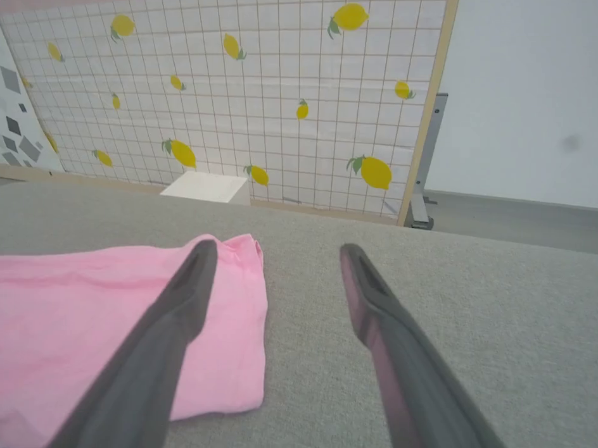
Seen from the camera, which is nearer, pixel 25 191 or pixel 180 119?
pixel 25 191

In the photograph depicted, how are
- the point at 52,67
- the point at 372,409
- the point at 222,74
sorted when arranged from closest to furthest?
the point at 372,409
the point at 222,74
the point at 52,67

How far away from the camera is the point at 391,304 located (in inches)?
3.35

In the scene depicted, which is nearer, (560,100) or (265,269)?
(265,269)

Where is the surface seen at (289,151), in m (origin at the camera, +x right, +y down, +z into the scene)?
(-0.024, -0.180, 0.777)

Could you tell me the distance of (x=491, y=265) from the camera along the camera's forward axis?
0.314 meters

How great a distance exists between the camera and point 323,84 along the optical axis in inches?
26.39

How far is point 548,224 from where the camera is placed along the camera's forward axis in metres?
0.859

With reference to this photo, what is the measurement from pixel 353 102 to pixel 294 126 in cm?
14.3

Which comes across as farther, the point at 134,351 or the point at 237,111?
the point at 237,111

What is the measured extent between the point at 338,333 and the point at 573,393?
0.156 metres

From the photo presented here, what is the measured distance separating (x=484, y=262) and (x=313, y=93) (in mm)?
511

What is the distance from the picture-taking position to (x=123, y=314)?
0.755 feet

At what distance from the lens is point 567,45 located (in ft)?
2.172

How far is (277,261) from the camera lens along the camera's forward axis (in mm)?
304

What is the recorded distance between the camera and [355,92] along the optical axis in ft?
2.178

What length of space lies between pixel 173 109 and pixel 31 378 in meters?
0.743

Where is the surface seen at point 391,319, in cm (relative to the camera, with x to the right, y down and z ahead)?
(2.3, 2.4, 8.1)

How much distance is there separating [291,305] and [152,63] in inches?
29.42

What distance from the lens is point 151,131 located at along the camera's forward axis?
33.17 inches

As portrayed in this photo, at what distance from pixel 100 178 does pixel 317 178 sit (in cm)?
74.9

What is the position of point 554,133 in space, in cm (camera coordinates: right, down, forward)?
(58.9, -20.9, 76.2)

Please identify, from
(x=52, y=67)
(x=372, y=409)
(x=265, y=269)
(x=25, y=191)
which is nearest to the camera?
(x=372, y=409)
